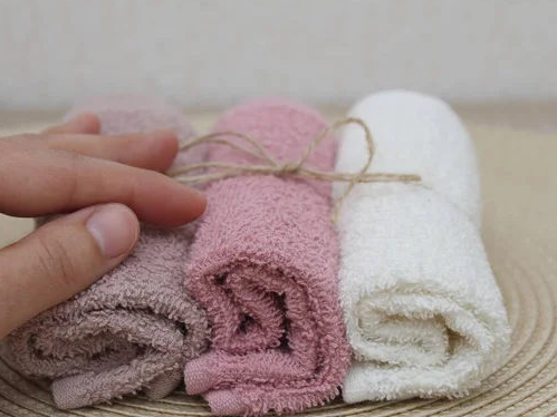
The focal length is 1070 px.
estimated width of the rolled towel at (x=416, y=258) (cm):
4
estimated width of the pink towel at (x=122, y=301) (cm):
5
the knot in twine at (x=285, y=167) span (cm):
9
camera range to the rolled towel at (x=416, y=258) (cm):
33
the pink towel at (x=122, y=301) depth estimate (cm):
33
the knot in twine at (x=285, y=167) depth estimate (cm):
38
